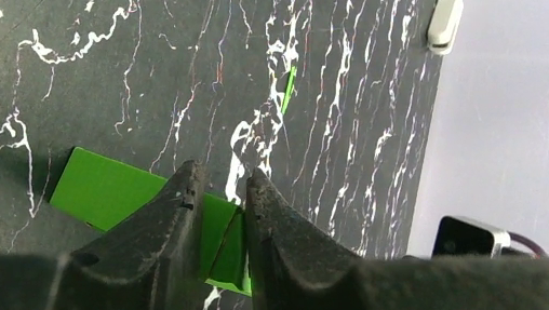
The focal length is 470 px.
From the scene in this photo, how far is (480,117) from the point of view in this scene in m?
0.773

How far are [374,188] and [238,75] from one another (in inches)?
12.63

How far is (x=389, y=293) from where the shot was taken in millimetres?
34

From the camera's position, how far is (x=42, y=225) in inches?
6.82

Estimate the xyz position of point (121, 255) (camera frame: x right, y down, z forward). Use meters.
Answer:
(-0.026, 0.017, 0.078)

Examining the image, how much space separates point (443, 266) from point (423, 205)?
2.568ft

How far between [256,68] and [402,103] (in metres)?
0.353

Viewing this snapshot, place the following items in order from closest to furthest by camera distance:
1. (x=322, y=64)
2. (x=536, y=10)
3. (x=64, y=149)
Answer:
1. (x=64, y=149)
2. (x=322, y=64)
3. (x=536, y=10)

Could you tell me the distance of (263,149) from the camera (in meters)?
0.314

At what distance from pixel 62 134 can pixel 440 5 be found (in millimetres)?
629

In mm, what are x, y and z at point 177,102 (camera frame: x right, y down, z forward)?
(-49, -27, 230)

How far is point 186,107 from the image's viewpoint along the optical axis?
0.775ft

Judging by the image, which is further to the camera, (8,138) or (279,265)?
(8,138)

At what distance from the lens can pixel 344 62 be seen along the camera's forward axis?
0.415 m

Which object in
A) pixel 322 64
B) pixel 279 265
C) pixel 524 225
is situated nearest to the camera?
pixel 279 265

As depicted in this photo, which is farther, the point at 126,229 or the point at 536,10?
the point at 536,10

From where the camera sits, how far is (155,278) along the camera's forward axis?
0.066 meters

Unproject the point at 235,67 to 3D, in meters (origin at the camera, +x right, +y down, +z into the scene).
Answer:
(-0.023, -0.051, 0.269)

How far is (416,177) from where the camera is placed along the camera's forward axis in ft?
2.415

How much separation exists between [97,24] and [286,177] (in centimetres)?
20.2

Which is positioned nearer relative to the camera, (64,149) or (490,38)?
(64,149)

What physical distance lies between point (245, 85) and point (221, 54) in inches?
1.26

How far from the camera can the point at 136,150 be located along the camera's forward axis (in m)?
0.211
